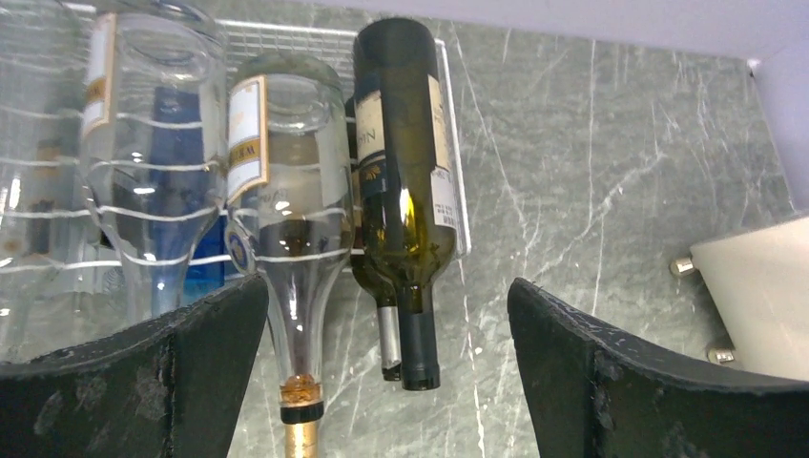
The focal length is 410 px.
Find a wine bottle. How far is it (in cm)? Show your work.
Location: (290, 215)
Edge pixels: (282, 421), (296, 54)
Size in pixels = √((296 − 282)² + (421 − 54)²) = 367 px
Real size ≈ 26.0 cm
Distance from the camera = focal length × real size / size in pixels = 410 × 26.0 / 367 = 29.0 cm
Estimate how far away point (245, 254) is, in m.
0.28
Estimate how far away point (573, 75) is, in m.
0.61
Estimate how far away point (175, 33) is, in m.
0.29
